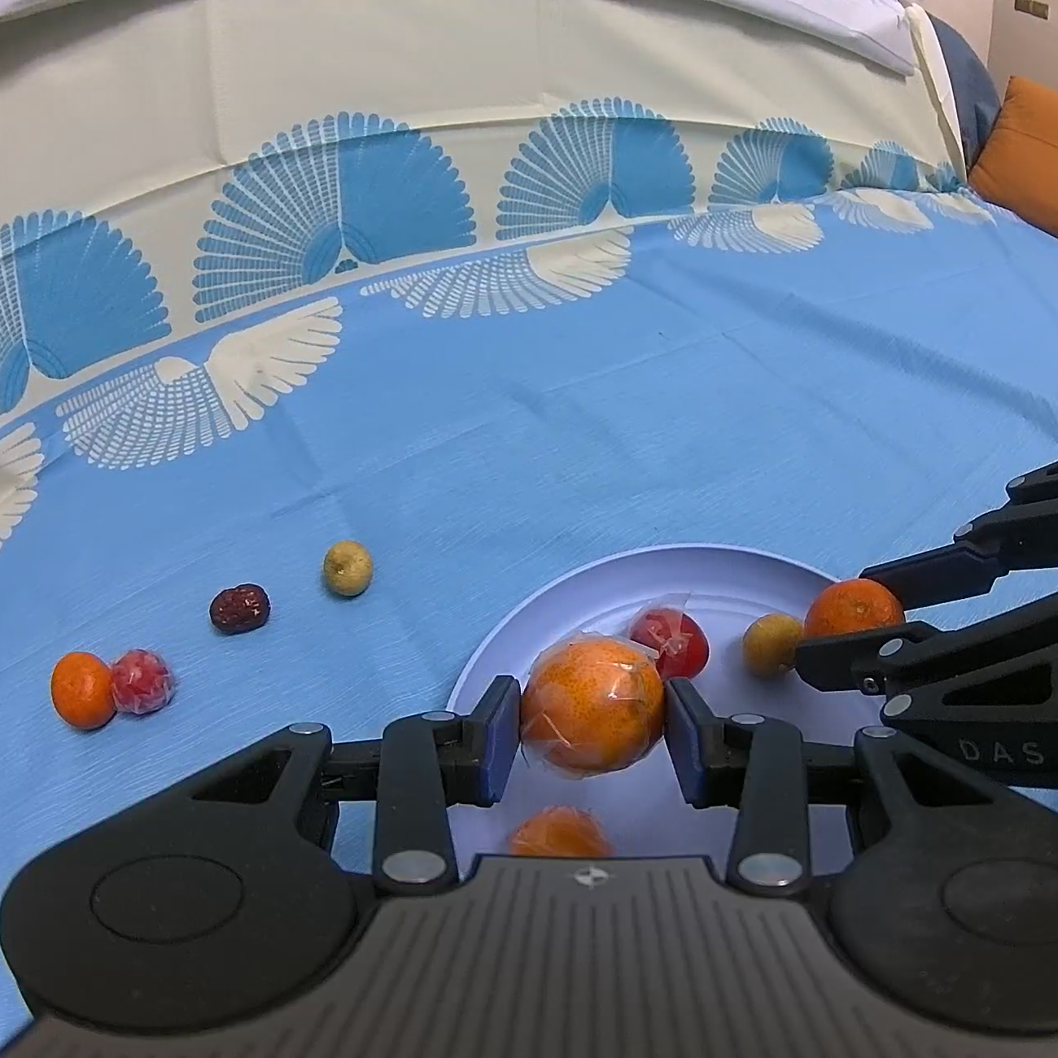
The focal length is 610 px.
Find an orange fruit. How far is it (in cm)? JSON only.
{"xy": [593, 699], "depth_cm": 14.0}
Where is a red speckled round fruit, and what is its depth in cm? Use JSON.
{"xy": [141, 677], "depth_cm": 21.3}
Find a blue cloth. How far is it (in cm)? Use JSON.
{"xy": [841, 398], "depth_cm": 39.3}
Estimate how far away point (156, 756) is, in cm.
21.1
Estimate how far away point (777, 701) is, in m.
0.24
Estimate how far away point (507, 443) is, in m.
0.35
